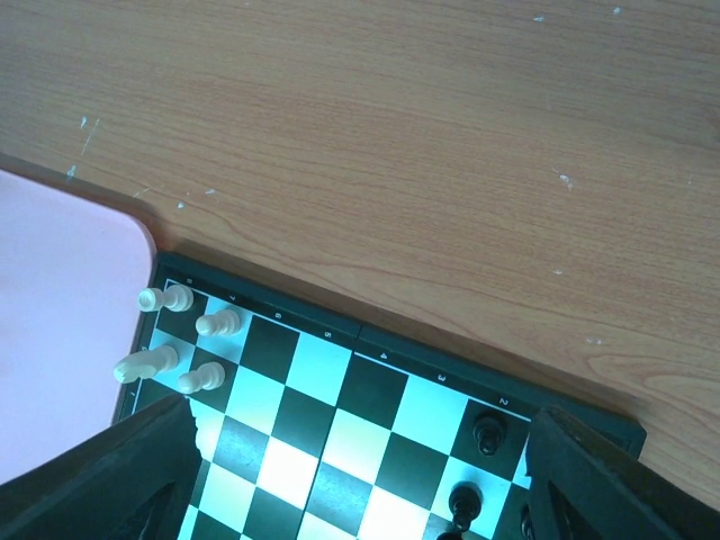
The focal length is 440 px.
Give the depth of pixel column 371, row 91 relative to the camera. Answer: Roughly 25.2 centimetres from the viewpoint.
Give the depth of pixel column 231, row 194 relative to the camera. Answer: Roughly 27.9 centimetres from the viewpoint.
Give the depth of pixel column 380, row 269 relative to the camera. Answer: Roughly 25.0 centimetres from the viewpoint.
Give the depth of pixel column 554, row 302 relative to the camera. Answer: Roughly 22.4 centimetres from the viewpoint.
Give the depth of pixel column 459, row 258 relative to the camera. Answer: Roughly 23.8 centimetres from the viewpoint.
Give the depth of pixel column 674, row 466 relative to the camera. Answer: Roughly 20.8 centimetres from the viewpoint.
